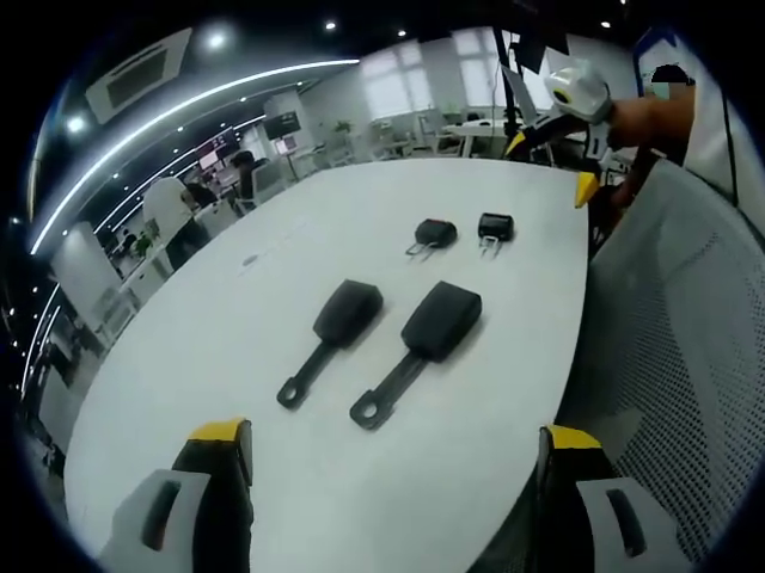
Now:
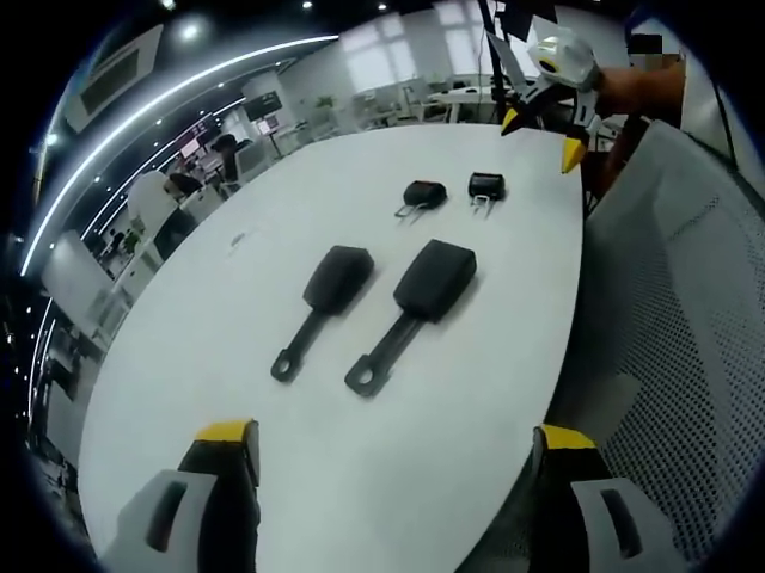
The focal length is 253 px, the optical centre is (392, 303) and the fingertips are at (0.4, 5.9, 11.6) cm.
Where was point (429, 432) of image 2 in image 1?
[427, 465]
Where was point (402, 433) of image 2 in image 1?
[401, 465]
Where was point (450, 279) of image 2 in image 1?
[455, 321]
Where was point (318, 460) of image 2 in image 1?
[318, 484]
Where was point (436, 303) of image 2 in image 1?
[441, 344]
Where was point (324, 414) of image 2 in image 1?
[327, 443]
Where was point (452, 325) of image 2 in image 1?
[456, 365]
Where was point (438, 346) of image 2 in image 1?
[441, 385]
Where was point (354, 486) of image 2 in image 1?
[352, 510]
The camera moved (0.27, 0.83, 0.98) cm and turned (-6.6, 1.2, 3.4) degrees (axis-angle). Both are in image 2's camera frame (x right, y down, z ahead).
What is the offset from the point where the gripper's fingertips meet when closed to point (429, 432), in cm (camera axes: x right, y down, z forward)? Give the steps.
In image 1: (427, 465)
Lens distortion: too large to triangulate
Estimated depth ≈ 15.7 cm
Right of the camera ≈ 2.6 cm
Down from the camera ≈ 8.9 cm
From the fingertips = (right, down, depth) − fingertips = (2.6, 8.9, 15.7) − (0.4, 5.9, 11.6) = (2.2, 3.0, 4.1) cm
Between the fingers? no
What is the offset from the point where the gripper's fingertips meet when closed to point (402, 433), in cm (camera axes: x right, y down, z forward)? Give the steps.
In image 1: (401, 465)
Lens distortion: too large to triangulate
Estimated depth ≈ 16.1 cm
Right of the camera ≈ 0.7 cm
Down from the camera ≈ 9.2 cm
From the fingertips = (right, down, depth) − fingertips = (0.7, 9.2, 16.1) − (0.4, 5.9, 11.6) = (0.3, 3.3, 4.5) cm
Between the fingers? no
